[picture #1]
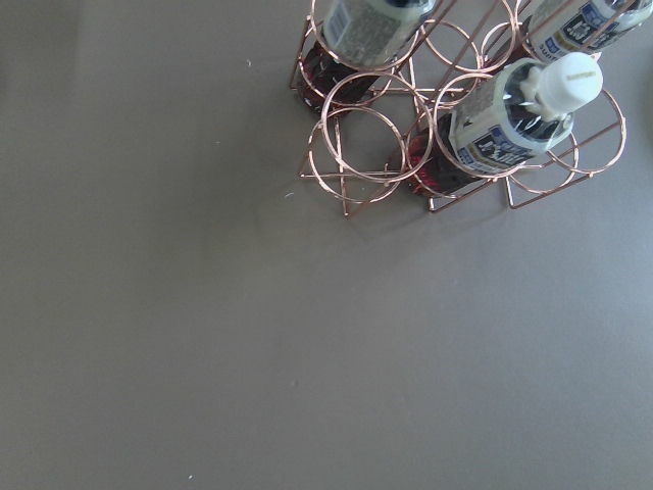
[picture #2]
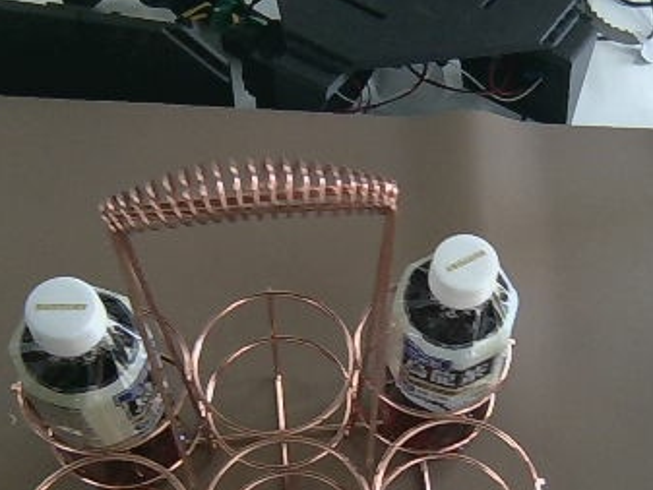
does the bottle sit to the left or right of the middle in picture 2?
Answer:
left
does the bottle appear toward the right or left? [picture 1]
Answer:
right
